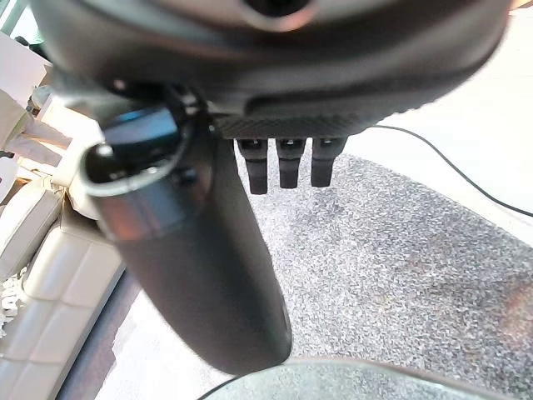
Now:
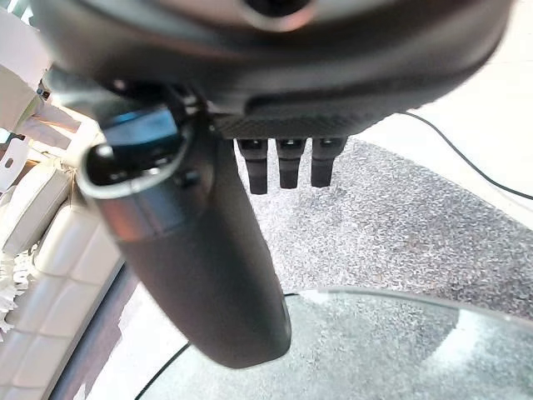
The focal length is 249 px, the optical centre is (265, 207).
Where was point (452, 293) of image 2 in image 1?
[458, 315]
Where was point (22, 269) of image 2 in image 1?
[10, 294]
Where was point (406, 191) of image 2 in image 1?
[405, 208]
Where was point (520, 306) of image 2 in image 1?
[527, 328]
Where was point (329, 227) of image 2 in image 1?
[328, 245]
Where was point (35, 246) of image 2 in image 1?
[24, 269]
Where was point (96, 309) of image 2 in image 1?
[88, 333]
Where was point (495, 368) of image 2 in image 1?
out of view
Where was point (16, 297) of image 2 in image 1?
[5, 324]
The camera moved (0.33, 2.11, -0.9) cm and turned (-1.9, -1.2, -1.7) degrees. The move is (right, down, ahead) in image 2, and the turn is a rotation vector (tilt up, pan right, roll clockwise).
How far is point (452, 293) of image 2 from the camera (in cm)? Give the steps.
Match in image 1: (458, 315)
Lens distortion: small
With the camera's turn undone = (458, 315) rotated by (1.9, 1.2, 1.7) degrees = (460, 313)
Parallax in y = 313 - 293 = 20 px
Pixels from centre = 313 - 207 = 106 px
Depth = (focal length * move down - pixels from centre * move ahead) / parallax = (249 * 2.11 - 106 * (-0.9)) / 20 = (525.39 - (-95.4)) / 20 = 620.79 / 20 = 31.0 cm
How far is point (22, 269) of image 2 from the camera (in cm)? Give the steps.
Match in image 1: (10, 294)
Lens distortion: small
With the camera's turn undone = (10, 294) rotated by (1.9, 1.2, 1.7) degrees = (21, 276)
Parallax in y = 276 - 269 = 7 px, too small to triangulate
Depth ~ 76.2 cm
